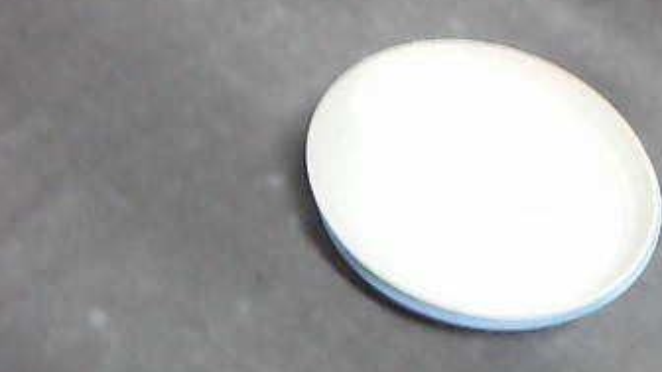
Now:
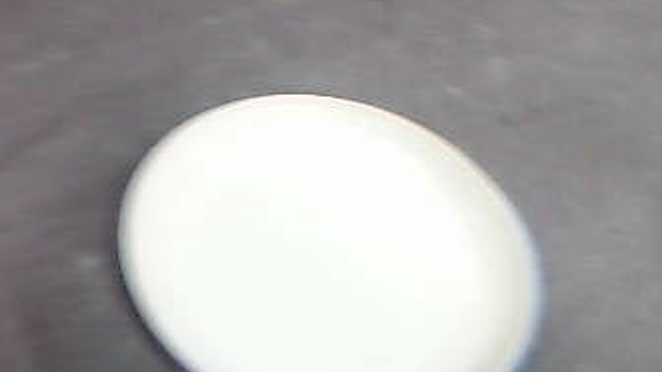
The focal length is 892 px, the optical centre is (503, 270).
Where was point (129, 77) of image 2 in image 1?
[120, 129]
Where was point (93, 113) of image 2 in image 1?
[91, 169]
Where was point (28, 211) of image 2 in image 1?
[44, 273]
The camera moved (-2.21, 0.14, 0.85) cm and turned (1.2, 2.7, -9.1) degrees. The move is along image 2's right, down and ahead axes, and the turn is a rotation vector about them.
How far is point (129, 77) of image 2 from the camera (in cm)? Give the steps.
Match in image 1: (120, 129)
Lens distortion: small
Corrected for the turn = (120, 129) rotated by (-1.2, -2.7, 9.1) degrees = (97, 82)
Disparity in x = 97 - 129 = -32 px
Pixels from centre = 97 - 503 = -406 px
Depth = (focal length * move right - pixels from centre * move ahead) / disparity = (892 * (-2.21) - (-406) * 0.85) / (-32) = (-1971.32 - (-345.1)) / (-32) = -1626.22 / (-32) = 50.8 cm
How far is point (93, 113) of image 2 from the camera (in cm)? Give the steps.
Match in image 1: (91, 169)
Lens distortion: small
Corrected for the turn = (91, 169) rotated by (-1.2, -2.7, 9.1) degrees = (61, 117)
Disparity in x = 61 - 93 = -32 px
Pixels from centre = 61 - 503 = -442 px
Depth = (focal length * move right - pixels from centre * move ahead) / disparity = (892 * (-2.21) - (-442) * 0.85) / (-32) = (-1971.32 - (-375.7)) / (-32) = -1595.62 / (-32) = 49.9 cm
